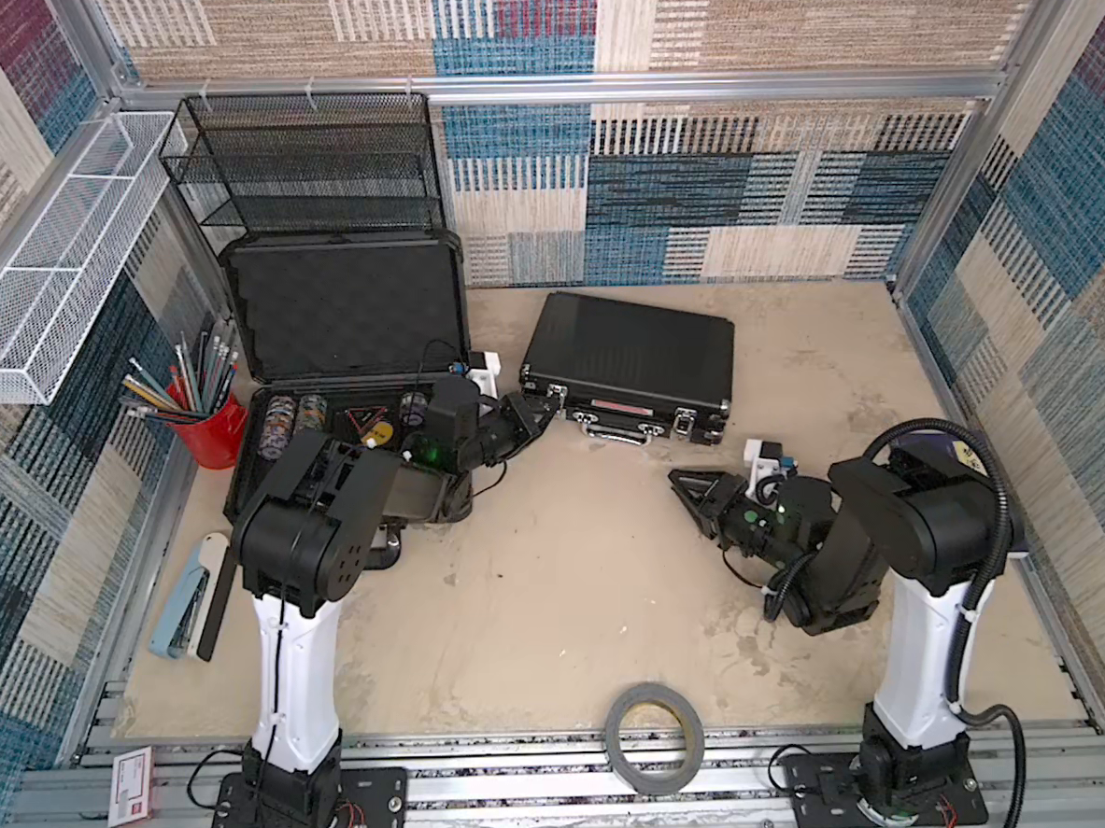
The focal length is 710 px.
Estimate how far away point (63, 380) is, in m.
0.689
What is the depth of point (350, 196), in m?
1.119
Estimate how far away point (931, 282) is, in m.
1.188
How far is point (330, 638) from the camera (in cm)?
61.4
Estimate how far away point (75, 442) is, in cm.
86.7
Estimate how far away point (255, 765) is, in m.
0.642
